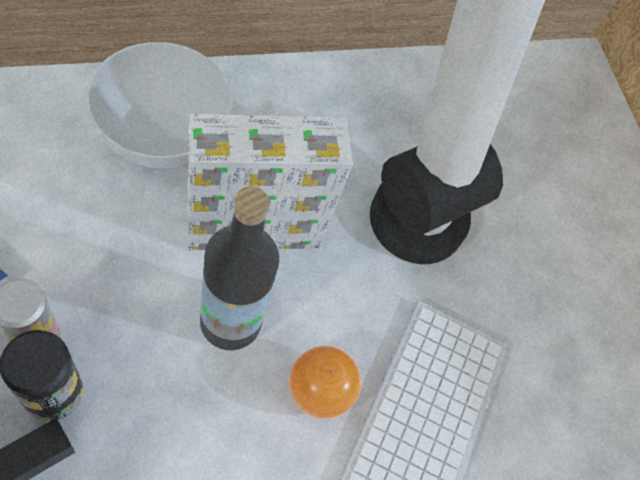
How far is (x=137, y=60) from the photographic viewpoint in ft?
3.216

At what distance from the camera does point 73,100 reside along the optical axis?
1.001 meters

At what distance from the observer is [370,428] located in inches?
33.58

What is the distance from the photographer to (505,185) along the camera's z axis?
1.061m

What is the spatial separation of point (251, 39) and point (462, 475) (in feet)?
4.660

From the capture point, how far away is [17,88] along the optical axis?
0.994 meters

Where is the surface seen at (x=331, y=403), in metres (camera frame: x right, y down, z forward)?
(0.013, 0.181, 0.806)

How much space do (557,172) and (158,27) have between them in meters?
1.232

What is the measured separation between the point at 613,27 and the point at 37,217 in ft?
3.068

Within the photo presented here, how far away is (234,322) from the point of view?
0.794 meters

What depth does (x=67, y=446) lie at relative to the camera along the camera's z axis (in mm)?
767

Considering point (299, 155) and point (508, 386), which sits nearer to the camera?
point (299, 155)

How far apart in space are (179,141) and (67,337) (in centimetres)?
30.5

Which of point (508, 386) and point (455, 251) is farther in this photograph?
point (455, 251)

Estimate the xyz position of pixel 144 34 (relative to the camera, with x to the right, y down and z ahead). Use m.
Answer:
(-0.459, -0.538, 1.903)

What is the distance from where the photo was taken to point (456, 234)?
0.968 meters

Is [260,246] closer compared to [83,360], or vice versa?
[260,246]
